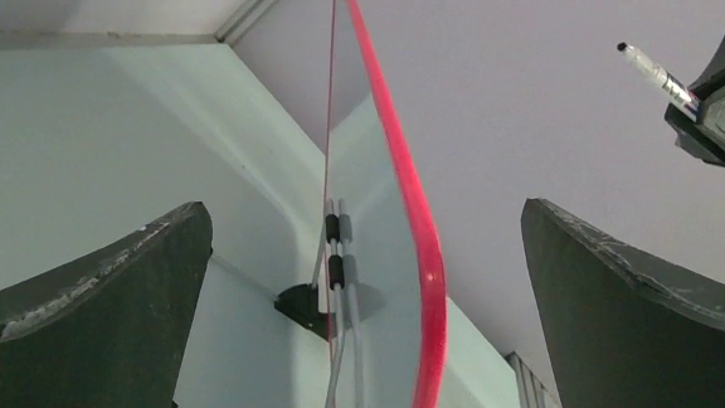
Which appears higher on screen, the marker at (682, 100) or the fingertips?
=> the marker at (682, 100)
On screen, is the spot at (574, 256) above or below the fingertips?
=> below
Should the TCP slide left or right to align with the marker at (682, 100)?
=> right
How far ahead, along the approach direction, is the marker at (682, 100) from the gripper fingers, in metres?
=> 0.121
